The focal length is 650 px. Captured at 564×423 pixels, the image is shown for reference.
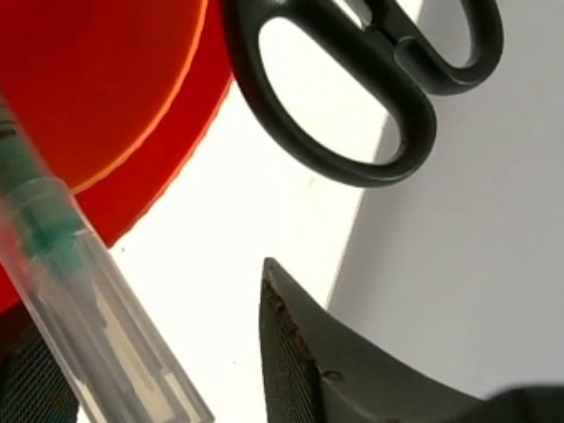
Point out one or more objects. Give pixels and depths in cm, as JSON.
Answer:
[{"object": "scissors", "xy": [367, 38], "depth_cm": 13.7}, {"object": "green pen", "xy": [43, 239], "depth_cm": 8.9}]

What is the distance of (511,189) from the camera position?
0.443 m

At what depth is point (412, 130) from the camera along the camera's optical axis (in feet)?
0.463

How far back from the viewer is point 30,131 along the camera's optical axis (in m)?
0.120

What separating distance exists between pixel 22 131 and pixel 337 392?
0.210ft

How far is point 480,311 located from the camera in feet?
1.565

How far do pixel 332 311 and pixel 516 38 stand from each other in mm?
262

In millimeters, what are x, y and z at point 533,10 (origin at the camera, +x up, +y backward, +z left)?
(121, -408, -150)

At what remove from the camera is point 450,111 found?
1.503 feet

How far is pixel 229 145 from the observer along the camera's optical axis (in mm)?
322

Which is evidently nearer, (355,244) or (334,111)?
(334,111)

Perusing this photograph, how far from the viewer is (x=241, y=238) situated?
371mm

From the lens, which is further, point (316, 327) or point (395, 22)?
point (395, 22)

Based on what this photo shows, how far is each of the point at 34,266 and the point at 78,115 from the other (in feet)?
0.132

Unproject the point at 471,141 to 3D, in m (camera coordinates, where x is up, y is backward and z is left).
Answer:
(0.047, -0.453, -0.126)

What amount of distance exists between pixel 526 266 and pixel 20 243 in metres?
0.410

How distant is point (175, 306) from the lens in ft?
1.154

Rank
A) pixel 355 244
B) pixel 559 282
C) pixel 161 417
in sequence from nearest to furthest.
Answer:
1. pixel 161 417
2. pixel 559 282
3. pixel 355 244
